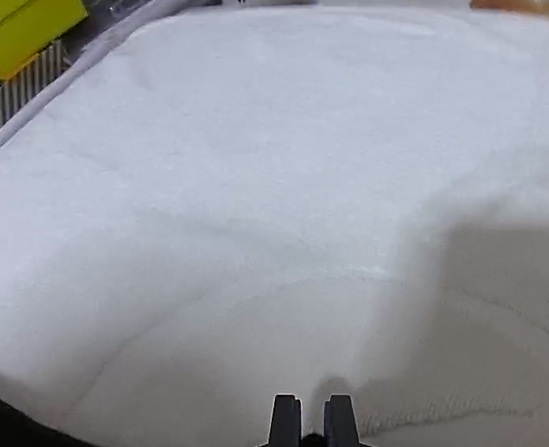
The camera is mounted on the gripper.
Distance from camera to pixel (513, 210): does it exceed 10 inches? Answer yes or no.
No

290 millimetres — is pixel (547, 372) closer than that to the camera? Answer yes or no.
Yes

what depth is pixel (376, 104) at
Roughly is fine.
Close to 24 centimetres.

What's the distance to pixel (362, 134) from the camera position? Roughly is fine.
22 centimetres.

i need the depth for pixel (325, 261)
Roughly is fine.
Looks like 18 centimetres.

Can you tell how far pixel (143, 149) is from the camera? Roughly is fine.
Roughly 28 centimetres.

